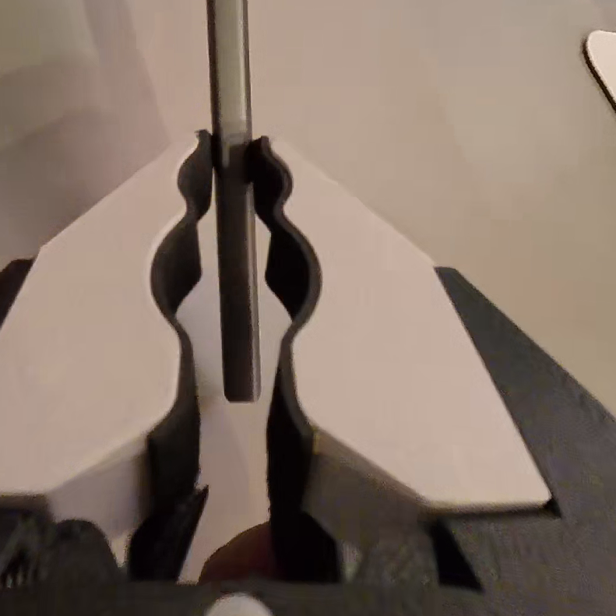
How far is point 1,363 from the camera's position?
76 mm

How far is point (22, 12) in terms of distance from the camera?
0.181 meters

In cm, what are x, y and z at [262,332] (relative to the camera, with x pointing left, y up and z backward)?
(1.6, -0.4, -19.2)

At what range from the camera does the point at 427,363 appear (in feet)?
0.273

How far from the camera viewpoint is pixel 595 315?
27.9cm

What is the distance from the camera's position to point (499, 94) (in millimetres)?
308

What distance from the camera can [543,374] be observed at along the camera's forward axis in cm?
8.4

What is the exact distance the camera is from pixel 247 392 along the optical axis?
0.153 meters

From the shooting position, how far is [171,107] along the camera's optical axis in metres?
0.201

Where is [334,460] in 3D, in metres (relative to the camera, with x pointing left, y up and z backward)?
(-0.002, -0.015, -0.072)

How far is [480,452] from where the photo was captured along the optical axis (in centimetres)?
7.5
